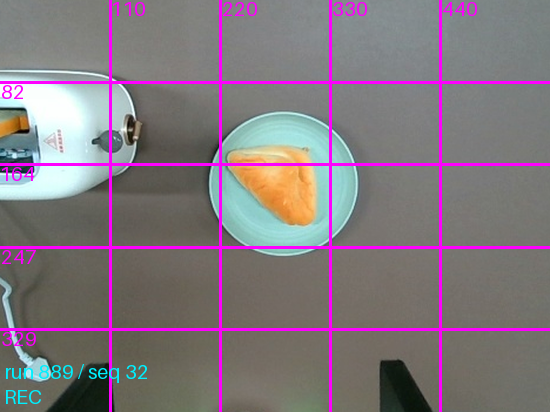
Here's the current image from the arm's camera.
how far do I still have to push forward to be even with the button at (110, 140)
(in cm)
Depth-wise, along the approach, the button at (110, 140) lies in front of the fingers by 32.9 cm.
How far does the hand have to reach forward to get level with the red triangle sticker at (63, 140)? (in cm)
Projected onto the approach axis, the distance from the fingertips to the red triangle sticker at (63, 140) comes to 31.0 cm.
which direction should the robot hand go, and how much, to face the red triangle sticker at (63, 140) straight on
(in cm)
The sideways and vertical offset from the gripper's axis to the red triangle sticker at (63, 140) is 20.9 cm left and 7.6 cm up.
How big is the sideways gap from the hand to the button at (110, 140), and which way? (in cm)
Taken left-right from the claw, the button at (110, 140) is located 16.7 cm left.
